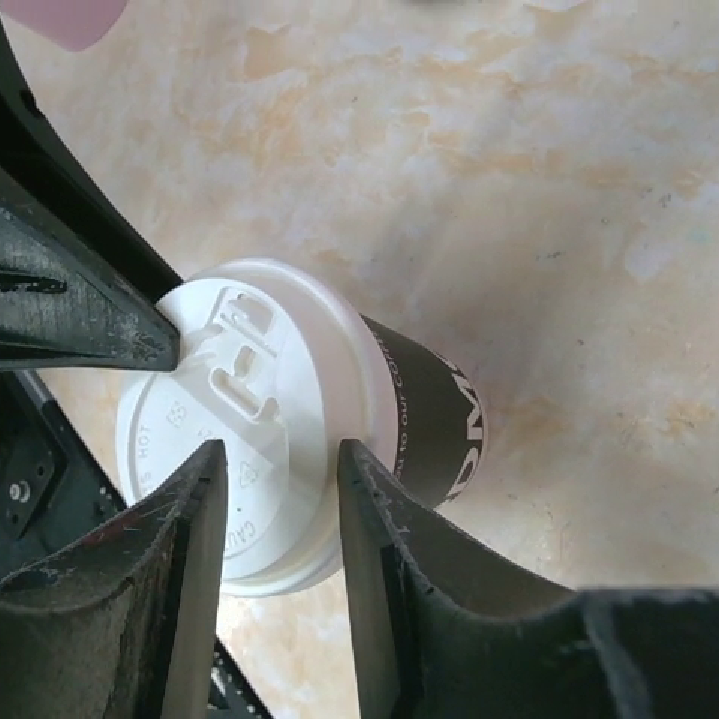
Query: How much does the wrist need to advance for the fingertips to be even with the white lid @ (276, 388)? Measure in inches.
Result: Ignoring sideways offset, the white lid @ (276, 388) is ahead of the fingertips along the tool axis by 0.6in.
